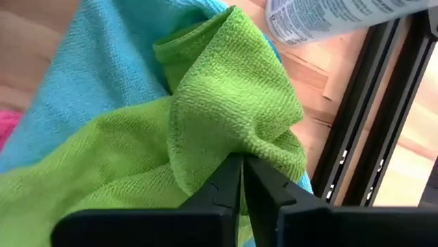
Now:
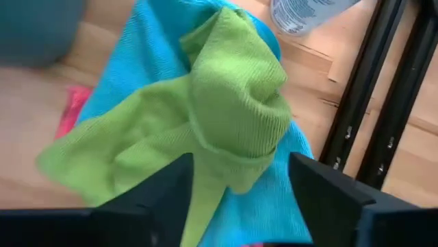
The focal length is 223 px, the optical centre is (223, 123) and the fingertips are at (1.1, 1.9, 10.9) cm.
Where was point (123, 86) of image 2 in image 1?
[71, 110]
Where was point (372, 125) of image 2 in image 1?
[362, 146]
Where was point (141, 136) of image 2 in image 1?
[100, 183]
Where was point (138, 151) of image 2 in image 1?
[97, 203]
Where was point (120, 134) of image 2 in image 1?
[70, 183]
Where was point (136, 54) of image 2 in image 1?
[89, 64]
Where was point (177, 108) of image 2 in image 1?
[153, 143]
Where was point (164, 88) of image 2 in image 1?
[134, 115]
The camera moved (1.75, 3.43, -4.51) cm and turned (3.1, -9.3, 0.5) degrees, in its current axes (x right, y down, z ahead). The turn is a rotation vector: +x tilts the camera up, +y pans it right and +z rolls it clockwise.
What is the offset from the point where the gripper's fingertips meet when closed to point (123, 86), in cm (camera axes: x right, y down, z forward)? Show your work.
Match in image 1: (71, 110)
Lens distortion: small
Corrected for the turn = (71, 110) rotated by (-3.1, 9.3, -0.5) degrees = (119, 124)
Shift in y = 124 - 86 = 38 px
Pixels from centre = 124 - 123 = 1 px
Depth = (focal length * move down - pixels from centre * move ahead) / shift = (223 * 3.43 - 1 * (-4.51)) / 38 = (764.89 - (-4.51)) / 38 = 769.4 / 38 = 20.2 cm
Right of the camera = (x - centre x) * depth / focal length = (123 - 223) * 20.2 / 223 = -9.1 cm
Down from the camera = (y - centre y) * depth / focal length = (86 - 123) * 20.2 / 223 = -3.4 cm
From the fingertips = (right, down, depth) - fingertips = (-9.1, -3.4, 20.2) - (1.1, 1.9, 10.9) = (-10.2, -5.3, 9.3) cm
Between the fingers? no
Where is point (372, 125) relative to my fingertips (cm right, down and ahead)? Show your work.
Match in image 1: (362, 146)
Lens distortion: small
Corrected for the turn = (362, 146) rotated by (-3.1, 9.3, -0.5) degrees = (420, 161)
Shift in x = 420 - 372 = 48 px
Pixels from centre = 420 - 223 = 197 px
Depth = (focal length * move right - pixels from centre * move ahead) / shift = (223 * 1.75 - 197 * (-4.51)) / 48 = (390.25 - (-888.47)) / 48 = 1278.72 / 48 = 26.6 cm
Right of the camera ~ 18.0 cm
Down from the camera ~ 0.2 cm
From the fingertips = (right, down, depth) - fingertips = (18.0, 0.2, 26.6) - (1.1, 1.9, 10.9) = (16.9, -1.7, 15.7) cm
Between the fingers? no
